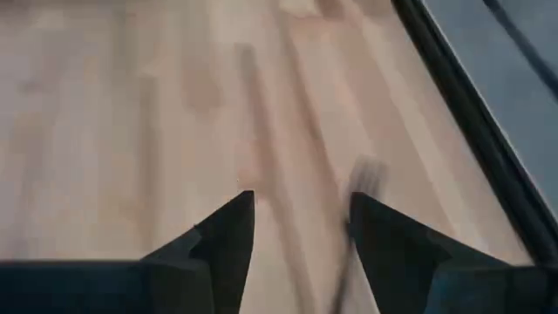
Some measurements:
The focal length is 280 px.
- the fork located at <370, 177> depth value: 259 millimetres
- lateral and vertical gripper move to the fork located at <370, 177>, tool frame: right by 75 millimetres, then down by 55 millimetres
